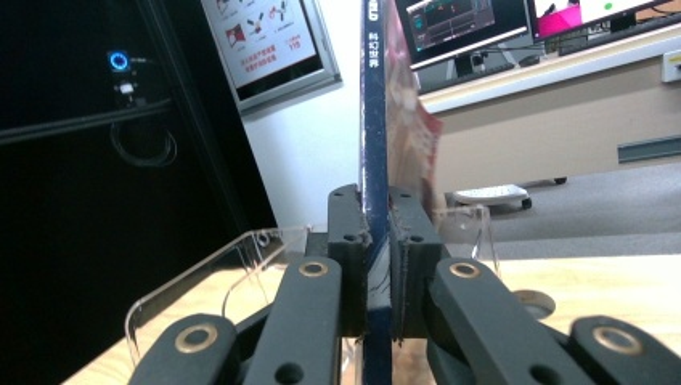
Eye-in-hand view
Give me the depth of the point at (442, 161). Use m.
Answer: Depth: 1.47 metres.
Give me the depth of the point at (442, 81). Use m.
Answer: Depth: 1.82 metres.
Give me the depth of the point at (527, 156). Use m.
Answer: Depth: 1.33 metres.
